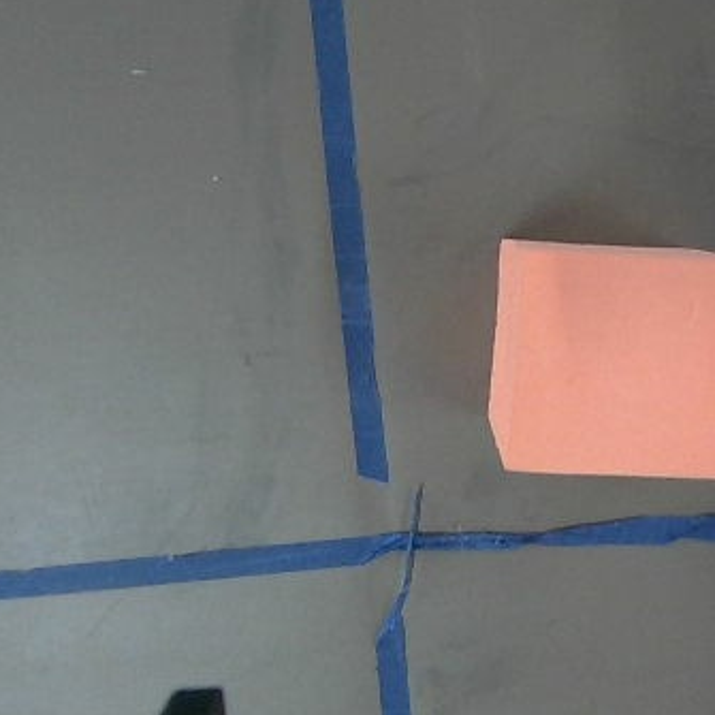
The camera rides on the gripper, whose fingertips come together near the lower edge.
Laterally, the orange block near [617, 336] lies away from the gripper tips by 0.032 m to the right.
The forward offset of the orange block near [617, 336] from the gripper's fingertips along the gripper's pointing direction is 0.109 m.
